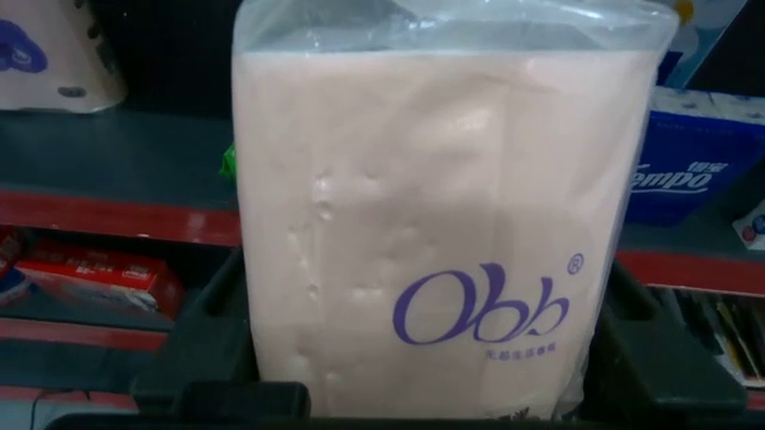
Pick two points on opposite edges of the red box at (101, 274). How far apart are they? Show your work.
Physical size ≈ 9.6 cm
Opposite edges: (96, 301), (106, 251)
Size in pixels = sqrt((106 - 96)^2 + (301 - 251)^2) = 51 px
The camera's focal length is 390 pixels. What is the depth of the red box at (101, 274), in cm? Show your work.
Depth = focal length * physical size / size in pixels = 390 * 9.6 / 51 = 73.4 cm
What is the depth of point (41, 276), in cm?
68.8
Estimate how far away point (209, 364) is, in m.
0.07
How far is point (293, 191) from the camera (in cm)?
6.4
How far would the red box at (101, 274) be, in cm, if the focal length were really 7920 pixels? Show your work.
Depth = focal length * physical size / size in pixels = 7920 * 9.6 / 51 = 1490.8 cm
